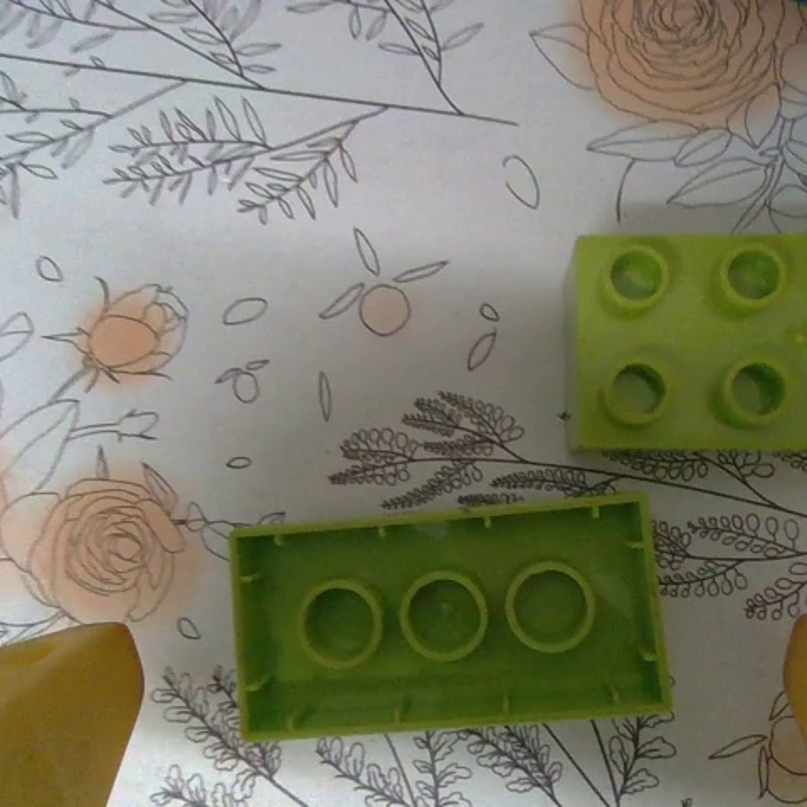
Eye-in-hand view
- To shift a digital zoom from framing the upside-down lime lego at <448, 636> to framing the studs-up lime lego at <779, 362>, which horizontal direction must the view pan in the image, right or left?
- right
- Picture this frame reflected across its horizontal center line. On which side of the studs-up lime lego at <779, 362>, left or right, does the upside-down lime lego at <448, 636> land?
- left
